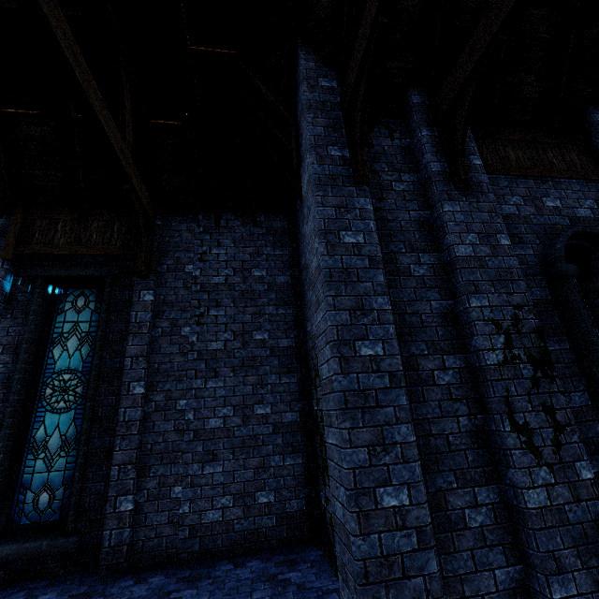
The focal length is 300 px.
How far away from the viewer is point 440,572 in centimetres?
285

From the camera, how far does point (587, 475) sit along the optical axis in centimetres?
335

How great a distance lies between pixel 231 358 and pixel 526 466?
16.6 ft

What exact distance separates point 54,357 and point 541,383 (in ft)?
28.0

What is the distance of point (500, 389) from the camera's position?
3.55 metres

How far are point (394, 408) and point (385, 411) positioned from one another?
0.11 m

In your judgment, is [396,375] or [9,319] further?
[9,319]

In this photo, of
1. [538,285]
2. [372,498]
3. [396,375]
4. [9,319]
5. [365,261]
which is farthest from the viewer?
[9,319]

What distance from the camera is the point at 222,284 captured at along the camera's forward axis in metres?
6.96

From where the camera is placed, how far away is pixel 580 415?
3.90 m

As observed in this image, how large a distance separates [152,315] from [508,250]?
6.64 metres

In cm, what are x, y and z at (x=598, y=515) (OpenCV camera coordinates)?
(321, 232, 321)

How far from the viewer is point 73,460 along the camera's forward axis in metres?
5.75

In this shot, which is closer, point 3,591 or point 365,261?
point 365,261

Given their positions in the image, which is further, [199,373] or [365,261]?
[199,373]

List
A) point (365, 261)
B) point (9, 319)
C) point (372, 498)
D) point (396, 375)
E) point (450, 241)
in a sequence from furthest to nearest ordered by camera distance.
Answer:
point (9, 319), point (450, 241), point (365, 261), point (396, 375), point (372, 498)

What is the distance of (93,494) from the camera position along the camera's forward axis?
5.42 metres

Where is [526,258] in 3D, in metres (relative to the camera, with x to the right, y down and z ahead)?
(3.55, -0.64, 4.69)

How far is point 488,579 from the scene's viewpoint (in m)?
3.11

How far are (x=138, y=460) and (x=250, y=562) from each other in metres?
2.61

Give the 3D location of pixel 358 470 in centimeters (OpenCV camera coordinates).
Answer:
(60, 172, 302)

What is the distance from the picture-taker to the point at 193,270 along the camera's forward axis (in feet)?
22.9

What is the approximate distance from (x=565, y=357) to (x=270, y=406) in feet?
16.3
